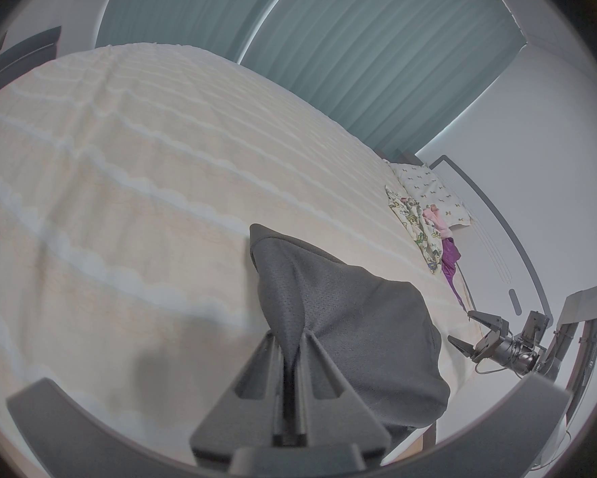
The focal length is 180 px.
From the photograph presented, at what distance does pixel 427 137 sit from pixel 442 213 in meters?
1.087

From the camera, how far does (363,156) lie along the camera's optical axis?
2.656ft

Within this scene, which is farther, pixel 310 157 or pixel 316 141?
pixel 316 141

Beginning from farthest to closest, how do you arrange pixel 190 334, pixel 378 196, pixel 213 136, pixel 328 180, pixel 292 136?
pixel 378 196
pixel 292 136
pixel 328 180
pixel 213 136
pixel 190 334

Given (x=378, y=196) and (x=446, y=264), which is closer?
(x=378, y=196)

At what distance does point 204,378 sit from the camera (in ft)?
0.243

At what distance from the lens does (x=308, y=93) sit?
115.4 centimetres

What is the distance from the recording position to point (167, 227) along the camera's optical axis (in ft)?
0.357

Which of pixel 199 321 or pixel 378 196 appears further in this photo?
pixel 378 196

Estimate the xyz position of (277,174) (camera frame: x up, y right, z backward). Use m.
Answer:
(0.089, -0.028, -0.234)

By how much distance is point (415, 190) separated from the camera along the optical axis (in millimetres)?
1042

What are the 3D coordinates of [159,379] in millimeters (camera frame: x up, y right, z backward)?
(-75, -72, -60)

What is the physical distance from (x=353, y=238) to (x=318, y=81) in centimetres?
146.8

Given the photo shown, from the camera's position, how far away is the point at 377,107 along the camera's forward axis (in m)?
1.225

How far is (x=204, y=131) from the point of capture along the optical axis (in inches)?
7.67

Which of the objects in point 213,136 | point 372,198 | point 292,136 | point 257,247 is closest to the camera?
point 257,247

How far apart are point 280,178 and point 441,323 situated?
0.480 meters

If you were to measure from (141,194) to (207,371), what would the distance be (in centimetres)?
13.6

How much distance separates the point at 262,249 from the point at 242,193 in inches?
3.47

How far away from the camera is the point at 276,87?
0.769 m

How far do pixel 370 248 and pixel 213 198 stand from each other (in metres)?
0.241

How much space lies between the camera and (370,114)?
127.6cm

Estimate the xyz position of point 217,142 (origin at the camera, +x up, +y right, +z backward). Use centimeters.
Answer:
(12.6, -10.4, -19.7)
